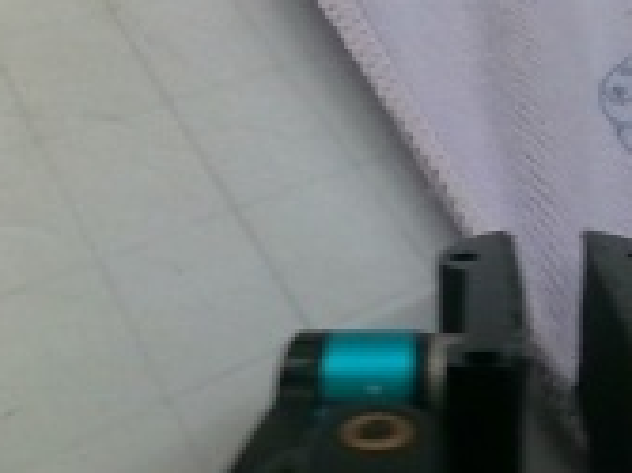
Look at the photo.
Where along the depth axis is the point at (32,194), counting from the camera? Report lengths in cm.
12.6 centimetres
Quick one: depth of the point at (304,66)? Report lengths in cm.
14.5 centimetres
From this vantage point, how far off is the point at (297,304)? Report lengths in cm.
11.6 centimetres
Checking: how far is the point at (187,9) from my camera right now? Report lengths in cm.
15.2 centimetres
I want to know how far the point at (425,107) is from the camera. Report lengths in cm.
12.6 centimetres
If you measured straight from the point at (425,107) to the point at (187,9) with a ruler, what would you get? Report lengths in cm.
5.1 centimetres
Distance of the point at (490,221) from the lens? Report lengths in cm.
11.1 centimetres
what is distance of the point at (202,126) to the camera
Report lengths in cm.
13.6 centimetres
